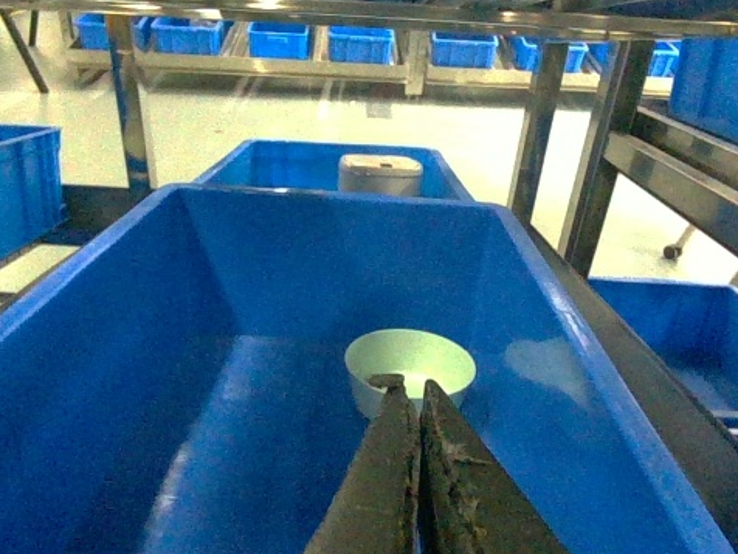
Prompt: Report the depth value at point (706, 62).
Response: about 90.1 cm

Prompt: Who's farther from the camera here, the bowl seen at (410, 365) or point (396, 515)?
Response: the bowl seen at (410, 365)

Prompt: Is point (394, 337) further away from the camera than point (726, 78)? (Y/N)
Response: N

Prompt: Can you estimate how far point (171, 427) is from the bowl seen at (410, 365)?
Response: about 23.1 cm

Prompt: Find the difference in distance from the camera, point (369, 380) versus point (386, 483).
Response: about 52.0 cm

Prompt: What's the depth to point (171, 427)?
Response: about 53.6 cm

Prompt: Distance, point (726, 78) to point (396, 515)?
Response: about 96.7 cm

